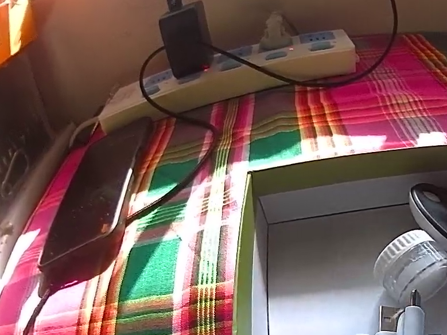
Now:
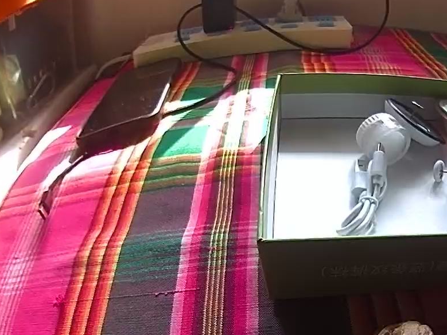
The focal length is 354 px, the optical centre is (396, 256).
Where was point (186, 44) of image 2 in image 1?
[153, 99]
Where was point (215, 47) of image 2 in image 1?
[189, 98]
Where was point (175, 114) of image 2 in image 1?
[141, 217]
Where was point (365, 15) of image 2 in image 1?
[369, 23]
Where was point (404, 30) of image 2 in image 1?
[419, 35]
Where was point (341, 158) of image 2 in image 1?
[355, 304]
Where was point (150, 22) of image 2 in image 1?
[121, 68]
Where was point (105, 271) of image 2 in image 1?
out of view
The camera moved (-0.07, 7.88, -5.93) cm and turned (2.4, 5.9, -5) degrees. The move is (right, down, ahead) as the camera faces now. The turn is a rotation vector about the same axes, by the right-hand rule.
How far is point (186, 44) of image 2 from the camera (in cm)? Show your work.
Match in image 1: (153, 99)
Lens distortion: too large to triangulate
Depth by eye ≈ 28.0 cm
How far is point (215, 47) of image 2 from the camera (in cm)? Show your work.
Match in image 1: (189, 98)
Lens distortion: too large to triangulate
Depth by eye ≈ 29.7 cm
